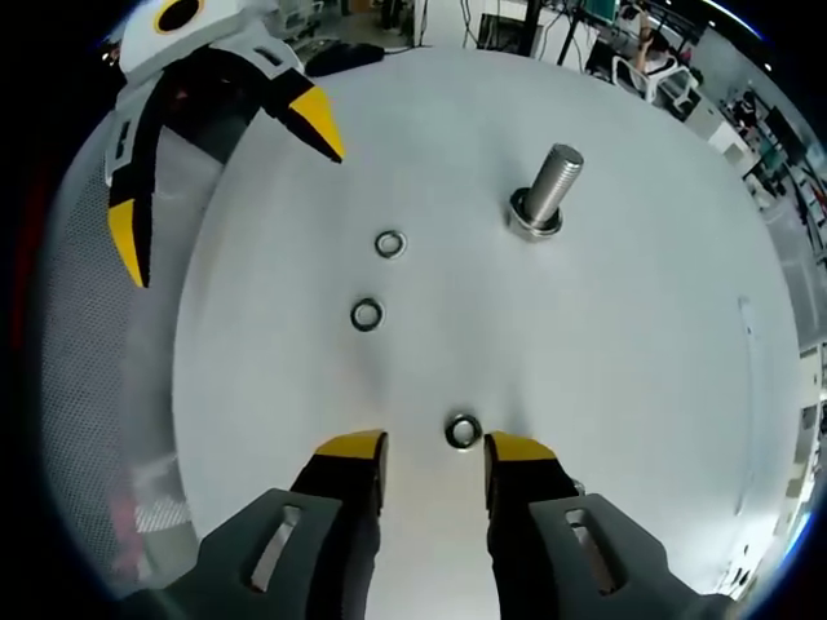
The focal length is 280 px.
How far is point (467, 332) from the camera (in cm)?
14.5
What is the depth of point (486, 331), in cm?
14.6
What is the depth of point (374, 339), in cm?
14.4
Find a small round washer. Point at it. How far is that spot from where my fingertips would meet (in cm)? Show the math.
Where the fingertips would meet: pixel (429, 441), depth ≈ 12.5 cm
Small round washer: pixel (368, 313), depth ≈ 14.8 cm
Forward = object depth − fingertip depth = 14.8 − 12.5 = 2.3 cm
Right of the fingertips ≈ -3.3 cm
Down from the fingertips ≈ -6.3 cm
Distance = √(forward² + right² + down²) = √(2.3² + (-3.3)² + (-6.3)²) = 7.5 cm
